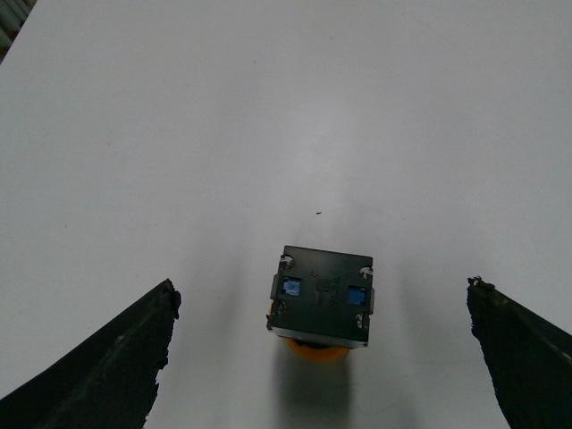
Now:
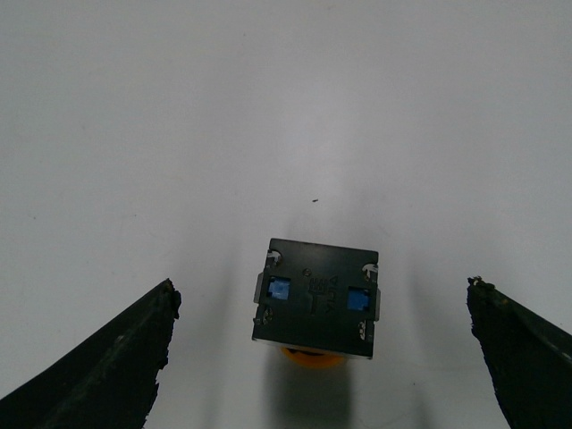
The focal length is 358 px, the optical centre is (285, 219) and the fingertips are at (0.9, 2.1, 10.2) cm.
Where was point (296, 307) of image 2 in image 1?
[305, 302]
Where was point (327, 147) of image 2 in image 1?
[329, 165]
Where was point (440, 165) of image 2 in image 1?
[430, 181]
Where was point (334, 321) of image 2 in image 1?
[337, 313]
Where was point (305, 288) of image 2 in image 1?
[313, 286]
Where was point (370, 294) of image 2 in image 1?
[366, 292]
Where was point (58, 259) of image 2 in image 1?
[87, 264]
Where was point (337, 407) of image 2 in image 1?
[338, 396]
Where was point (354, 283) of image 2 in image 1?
[353, 283]
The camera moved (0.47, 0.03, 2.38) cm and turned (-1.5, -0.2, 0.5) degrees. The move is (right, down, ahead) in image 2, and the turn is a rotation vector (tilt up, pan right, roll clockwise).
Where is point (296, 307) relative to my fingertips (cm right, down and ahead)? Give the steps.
In image 1: (305, 302)
Lens distortion: small
With the camera's turn undone = (305, 302) rotated by (1.5, 0.2, -0.5) degrees = (307, 292)
Disparity in y = 292 − 307 = -15 px
Pixels from centre = 292 − 219 = 73 px
Depth = (focal length × move down − pixels from centre × move ahead) / disparity = (358 × 0.03 − 73 × 2.38) / (-15) = (10.74 − 173.74) / (-15) = -163 / (-15) = 10.9 cm
Right of the camera = (x − centre x) × depth / focal length = (296 − 285) × 10.9 / 358 = 0.3 cm
Down from the camera = (y − centre y) × depth / focal length = (307 − 219) × 10.9 / 358 = 2.7 cm
Offset = (right, down, depth) − fingertips = (0.3, 2.7, 10.9) − (0.9, 2.1, 10.2) = (-0.6, 0.6, 0.7) cm
Between the fingers? yes
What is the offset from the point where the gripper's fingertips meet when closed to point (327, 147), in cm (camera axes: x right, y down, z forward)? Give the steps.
In image 1: (329, 165)
Lens distortion: small
With the camera's turn undone = (329, 165) rotated by (1.5, 0.2, -0.5) degrees = (330, 155)
Disparity in y = 155 − 147 = 8 px, too small to triangulate
Depth ≈ 22.4 cm
Right of the camera = (x − centre x) × depth / focal length = (327 − 285) × 22.4 / 358 = 2.6 cm
Down from the camera = (y − centre y) × depth / focal length = (147 − 219) × 22.4 / 358 = -4.5 cm
Offset = (right, down, depth) − fingertips = (2.6, -4.5, 22.4) − (0.9, 2.1, 10.2) = (1.7, -6.6, 12.2) cm
Between the fingers? no
